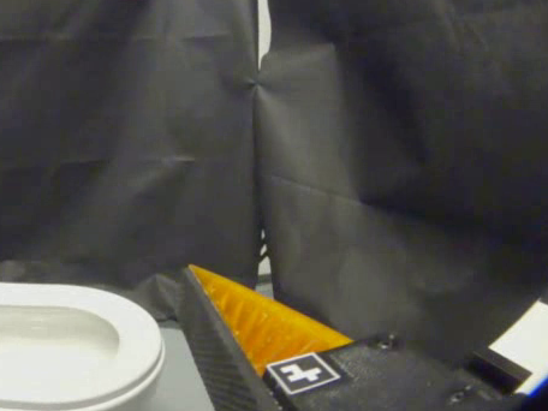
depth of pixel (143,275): 114 centimeters
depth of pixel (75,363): 49 centimeters
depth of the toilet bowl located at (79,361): 49 centimeters
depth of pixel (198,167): 106 centimeters
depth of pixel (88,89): 87 centimeters
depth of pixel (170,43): 93 centimeters
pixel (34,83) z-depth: 79 centimeters
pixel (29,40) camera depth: 73 centimeters
